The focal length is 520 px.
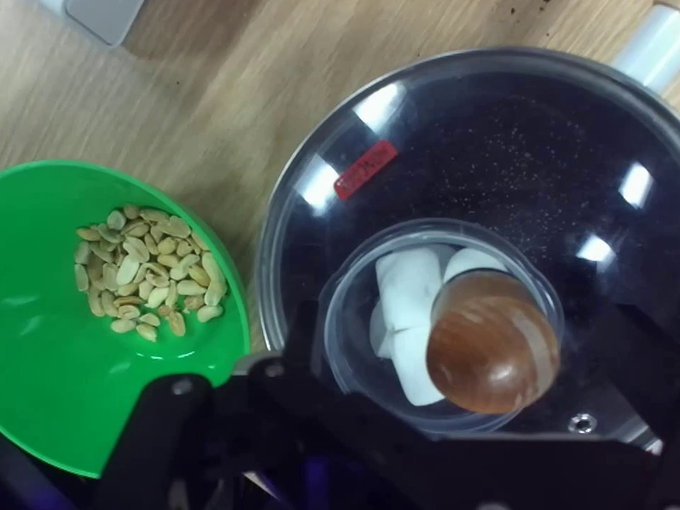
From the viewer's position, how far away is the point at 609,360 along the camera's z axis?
6.05 inches

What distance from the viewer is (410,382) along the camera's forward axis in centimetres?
19.9

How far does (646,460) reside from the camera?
85 millimetres

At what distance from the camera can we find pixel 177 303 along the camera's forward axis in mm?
289

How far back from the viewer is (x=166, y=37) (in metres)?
0.26

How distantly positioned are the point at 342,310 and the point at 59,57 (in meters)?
0.21

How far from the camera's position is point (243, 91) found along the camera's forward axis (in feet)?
0.86

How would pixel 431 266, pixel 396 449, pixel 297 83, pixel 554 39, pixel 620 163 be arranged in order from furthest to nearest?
pixel 297 83, pixel 554 39, pixel 431 266, pixel 620 163, pixel 396 449

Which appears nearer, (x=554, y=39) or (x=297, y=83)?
(x=554, y=39)

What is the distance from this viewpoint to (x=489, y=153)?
163 millimetres

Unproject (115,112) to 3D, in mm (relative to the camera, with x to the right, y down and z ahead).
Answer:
(-117, -75, 281)

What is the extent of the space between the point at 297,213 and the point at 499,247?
0.07 metres

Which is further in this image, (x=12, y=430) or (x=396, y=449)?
(x=12, y=430)

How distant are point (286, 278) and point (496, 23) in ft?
0.49

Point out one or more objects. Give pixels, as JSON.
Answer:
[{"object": "see-through lid", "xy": [517, 155]}, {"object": "clear round cup", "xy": [411, 319]}]

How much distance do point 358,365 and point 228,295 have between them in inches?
4.02

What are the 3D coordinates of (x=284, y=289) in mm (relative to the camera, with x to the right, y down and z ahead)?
(-20, 13, 190)

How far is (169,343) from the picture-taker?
11.75 inches
